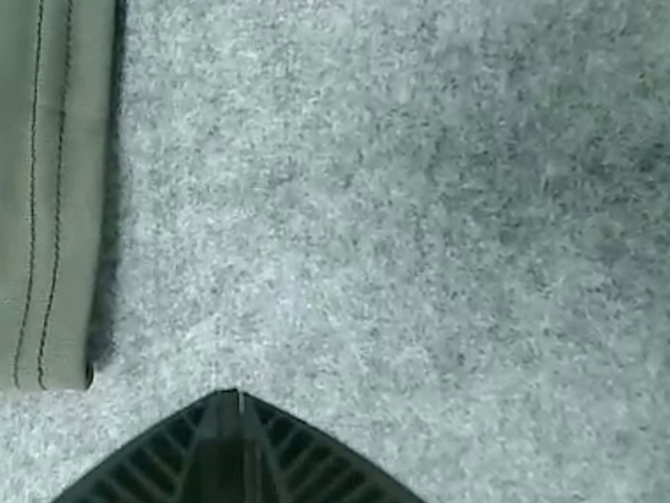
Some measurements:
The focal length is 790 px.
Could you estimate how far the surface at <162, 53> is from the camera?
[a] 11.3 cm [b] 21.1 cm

[b] 21.1 cm

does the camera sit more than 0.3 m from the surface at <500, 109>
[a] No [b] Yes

[a] No

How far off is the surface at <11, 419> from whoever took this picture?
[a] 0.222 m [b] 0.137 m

[a] 0.222 m

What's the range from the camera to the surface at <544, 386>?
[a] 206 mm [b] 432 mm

[a] 206 mm

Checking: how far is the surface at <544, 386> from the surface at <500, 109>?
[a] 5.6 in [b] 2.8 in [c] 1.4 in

[b] 2.8 in

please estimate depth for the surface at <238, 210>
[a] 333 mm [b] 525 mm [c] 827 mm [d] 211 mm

[d] 211 mm

